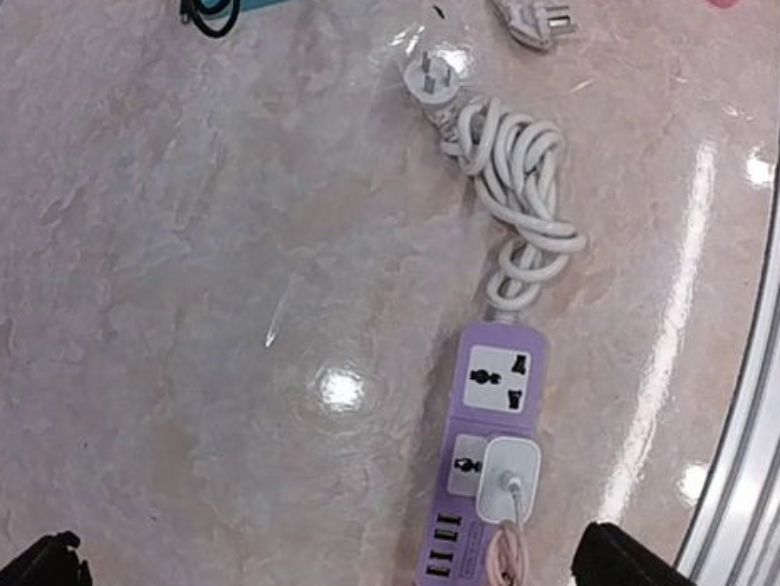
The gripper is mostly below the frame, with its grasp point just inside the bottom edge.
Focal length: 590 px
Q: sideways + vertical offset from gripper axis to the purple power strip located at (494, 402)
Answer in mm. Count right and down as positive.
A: [95, 110]
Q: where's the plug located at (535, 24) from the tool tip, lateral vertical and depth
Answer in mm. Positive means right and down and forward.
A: [143, -83, 322]
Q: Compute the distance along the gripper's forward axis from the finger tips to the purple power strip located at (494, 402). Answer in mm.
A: 185
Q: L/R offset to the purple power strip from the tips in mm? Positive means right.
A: 95
